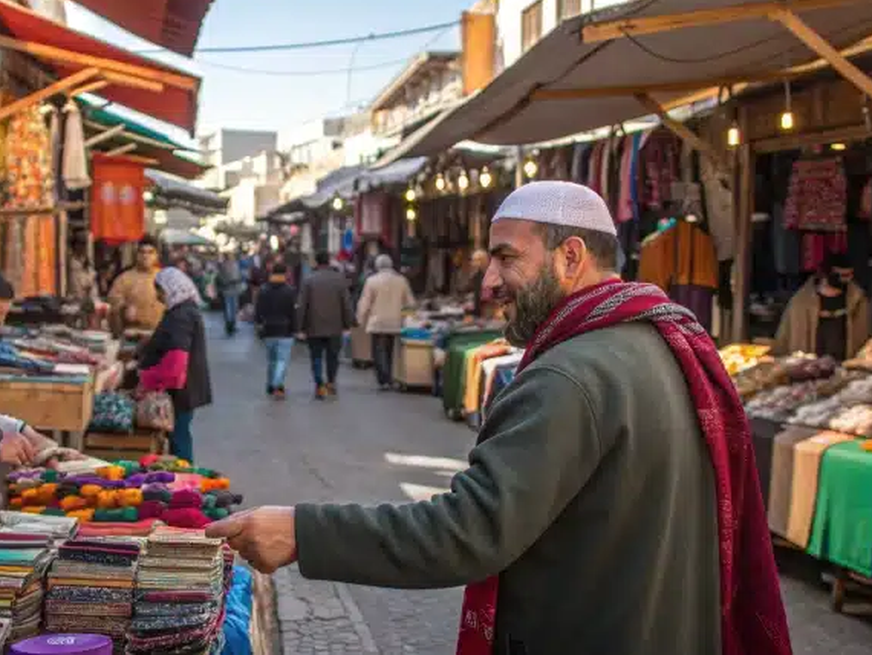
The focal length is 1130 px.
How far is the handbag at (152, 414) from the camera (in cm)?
816.4
